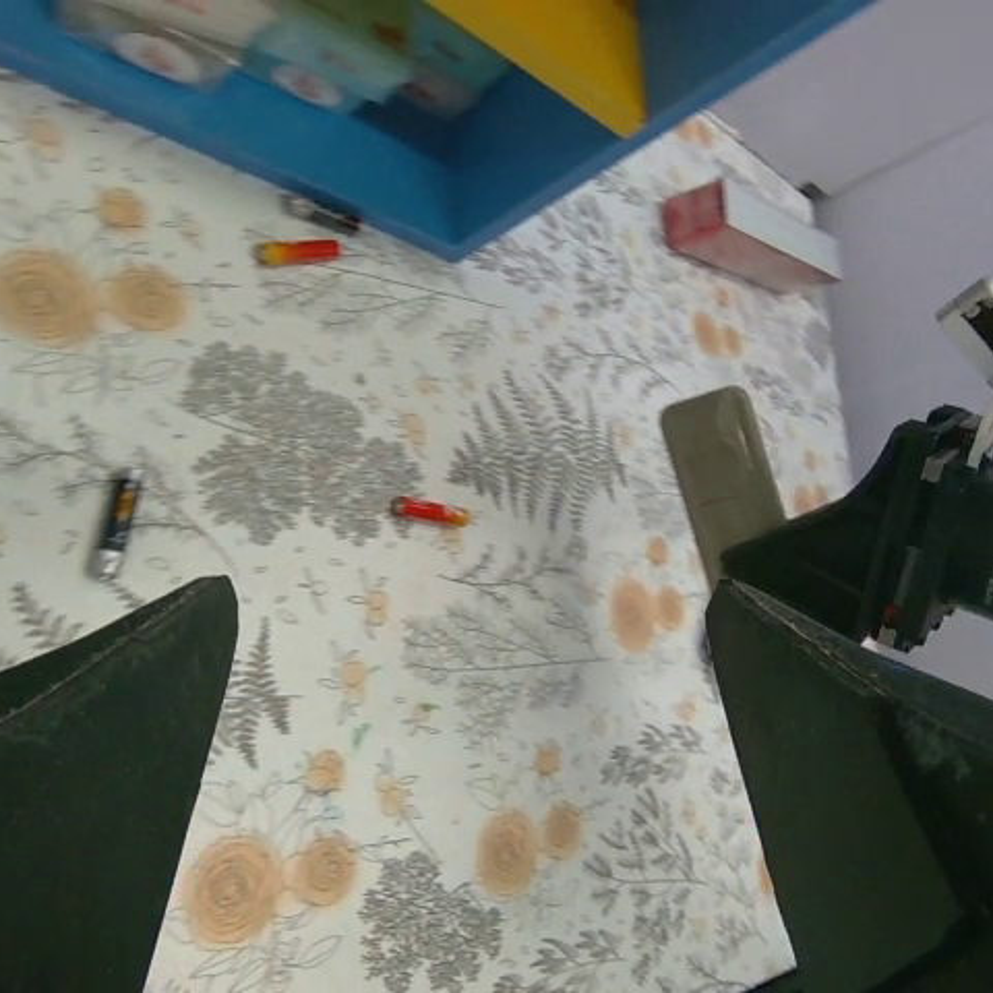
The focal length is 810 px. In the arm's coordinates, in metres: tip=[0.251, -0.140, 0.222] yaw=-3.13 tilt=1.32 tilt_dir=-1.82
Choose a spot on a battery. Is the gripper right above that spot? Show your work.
Battery: at (127, 487)
Going straight down, the gripper lands at: (80, 688)
Offset right in the image ≈ 0.001 m
Offset up in the image ≈ 0.074 m
Image right, in the arm's axes = (cos(yaw), sin(yaw)) = (cos(-3.13), sin(-3.13)) = (-1.000, -0.012)
Image up, in the arm's axes = (-sin(yaw), cos(yaw)) = (0.012, -1.000)
Move = offset right × image right + offset up × image up = 0.001 × (-1.000, -0.012) + 0.074 × (0.012, -1.000) = (0.000, -0.074) m
New position = tip + move = (0.251, -0.140) + (0.000, -0.074) = (0.251, -0.214) m
Length of the move = √(0.000² + (-0.074)²) = 0.074 m
Lined up (within 0.02 m)? 0.074 ≥ 0.02, so no
